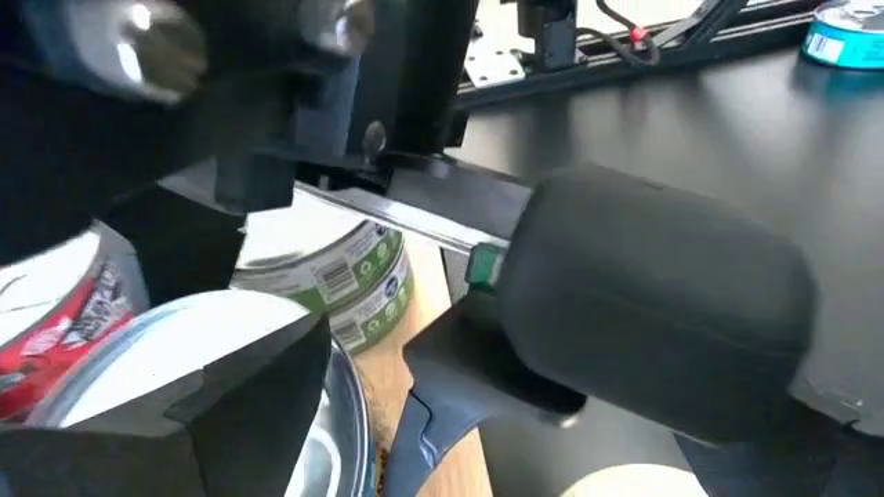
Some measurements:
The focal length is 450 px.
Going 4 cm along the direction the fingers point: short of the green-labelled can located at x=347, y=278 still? yes
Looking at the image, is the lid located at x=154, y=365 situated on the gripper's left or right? left
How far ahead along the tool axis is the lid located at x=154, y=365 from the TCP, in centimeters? about 1.1 cm
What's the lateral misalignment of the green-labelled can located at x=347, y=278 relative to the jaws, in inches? 2.0 in left
